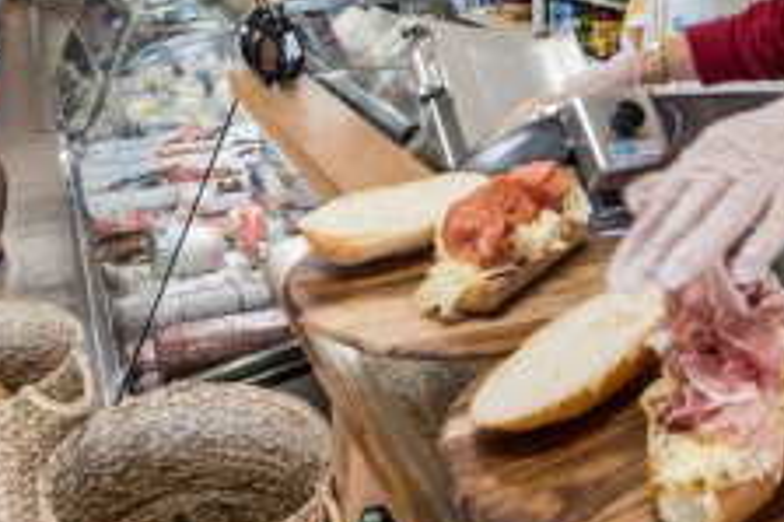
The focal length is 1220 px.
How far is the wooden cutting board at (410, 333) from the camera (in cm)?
139.6
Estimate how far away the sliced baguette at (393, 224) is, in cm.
159.4
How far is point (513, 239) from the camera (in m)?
1.398
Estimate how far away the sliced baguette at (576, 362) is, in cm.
111.5
